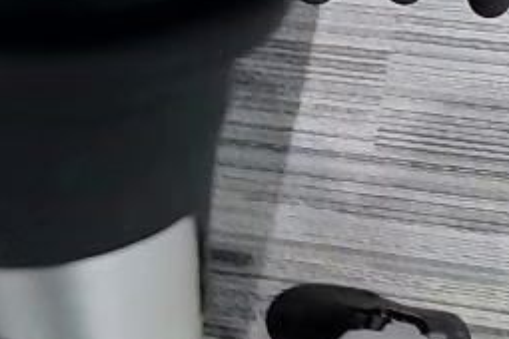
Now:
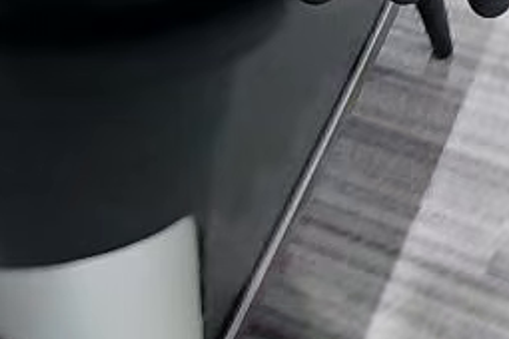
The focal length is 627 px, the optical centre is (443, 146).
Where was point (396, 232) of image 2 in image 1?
[281, 130]
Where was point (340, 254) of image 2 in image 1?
[232, 161]
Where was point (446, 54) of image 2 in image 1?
out of view
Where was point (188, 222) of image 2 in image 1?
on the gripper
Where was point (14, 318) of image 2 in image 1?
on the gripper
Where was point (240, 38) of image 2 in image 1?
on the gripper
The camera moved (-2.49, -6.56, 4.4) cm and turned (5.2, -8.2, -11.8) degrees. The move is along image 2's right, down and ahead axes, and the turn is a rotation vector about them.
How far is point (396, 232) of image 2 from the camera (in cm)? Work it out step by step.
In image 1: (281, 130)
Lens distortion: small
Without the rotation = (281, 130) rotated by (-5.2, 8.2, 11.8) degrees = (374, 163)
Shift in y = 163 − 232 = -69 px
Pixels from centre = 163 − 146 = 17 px
Depth = (focal length × move down − pixels from centre × move ahead) / shift = (627 × (-6.56) − 17 × 4.4) / (-69) = (-4113.12 − 74.8) / (-69) = -4187.92 / (-69) = 60.7 cm
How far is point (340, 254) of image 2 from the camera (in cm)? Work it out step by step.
In image 1: (232, 161)
Lens distortion: small
Without the rotation = (232, 161) rotated by (-5.2, 8.2, 11.8) degrees = (322, 183)
Shift in y = 183 − 254 = -71 px
Pixels from centre = 183 − 146 = 37 px
Depth = (focal length × move down − pixels from centre × move ahead) / shift = (627 × (-6.56) − 37 × 4.4) / (-71) = (-4113.12 − 162.8) / (-71) = -4275.92 / (-71) = 60.2 cm
